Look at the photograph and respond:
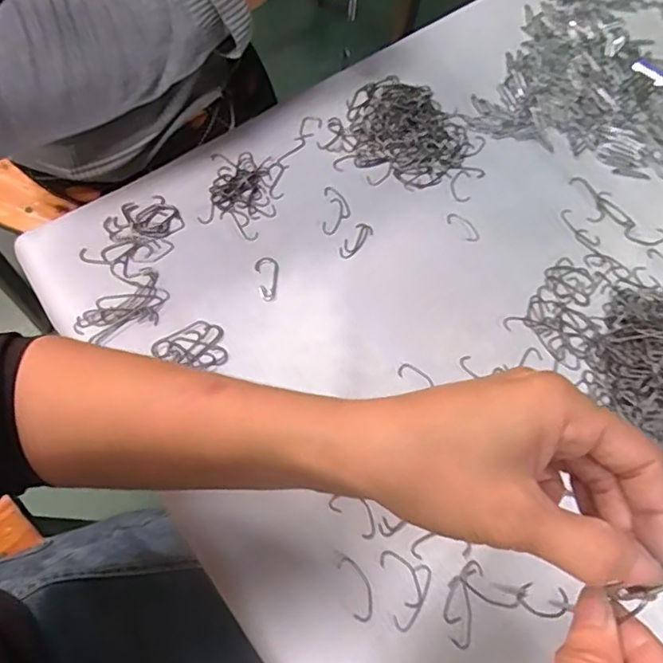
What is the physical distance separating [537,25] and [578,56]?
6.2cm

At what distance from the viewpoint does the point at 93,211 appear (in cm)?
45.4

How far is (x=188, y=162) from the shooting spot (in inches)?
19.04

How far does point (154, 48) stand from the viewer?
13.72 inches

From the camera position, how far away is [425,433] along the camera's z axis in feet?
0.636

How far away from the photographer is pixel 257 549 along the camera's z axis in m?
0.356

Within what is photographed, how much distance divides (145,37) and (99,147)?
242mm

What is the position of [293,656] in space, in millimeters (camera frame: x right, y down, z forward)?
(-23, 199, 339)

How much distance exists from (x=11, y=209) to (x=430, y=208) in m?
0.495

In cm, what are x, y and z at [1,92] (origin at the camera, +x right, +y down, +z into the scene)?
(-19.0, -13.8, 32.0)

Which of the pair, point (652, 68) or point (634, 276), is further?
point (652, 68)

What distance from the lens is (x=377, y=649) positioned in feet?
1.115

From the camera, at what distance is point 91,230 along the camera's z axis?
0.442m

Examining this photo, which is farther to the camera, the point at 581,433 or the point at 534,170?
the point at 534,170

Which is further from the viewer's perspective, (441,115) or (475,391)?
(441,115)

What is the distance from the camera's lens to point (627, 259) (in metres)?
0.461

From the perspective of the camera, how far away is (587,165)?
500 millimetres

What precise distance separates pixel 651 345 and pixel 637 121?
244mm

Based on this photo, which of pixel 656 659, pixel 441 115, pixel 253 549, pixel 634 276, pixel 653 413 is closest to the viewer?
pixel 656 659

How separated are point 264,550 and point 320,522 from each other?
40 mm

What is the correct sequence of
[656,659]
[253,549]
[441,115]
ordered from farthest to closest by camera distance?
[441,115] → [253,549] → [656,659]

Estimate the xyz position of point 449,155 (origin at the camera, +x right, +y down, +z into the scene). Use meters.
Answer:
(0.106, -0.157, 0.496)

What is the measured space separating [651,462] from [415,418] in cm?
8.3
